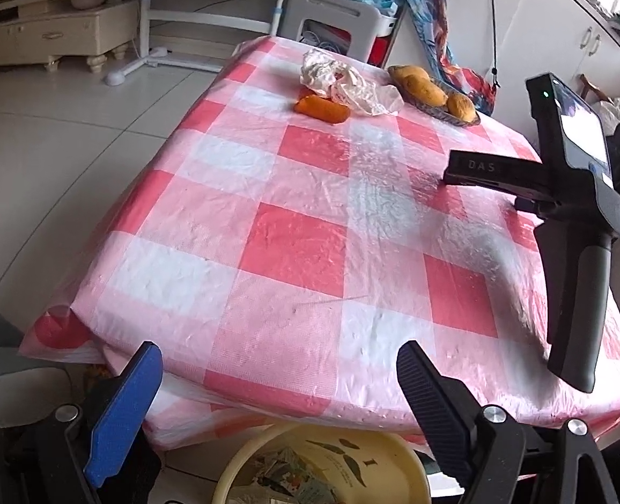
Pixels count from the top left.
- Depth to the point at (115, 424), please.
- 6.7 cm
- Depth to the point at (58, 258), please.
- 56.4 cm
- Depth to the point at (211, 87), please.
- 28.7 cm
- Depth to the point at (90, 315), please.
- 12.3 cm
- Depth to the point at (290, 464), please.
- 38.8 cm
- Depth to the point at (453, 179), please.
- 27.5 cm
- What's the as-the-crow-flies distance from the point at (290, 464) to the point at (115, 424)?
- 40.5 cm
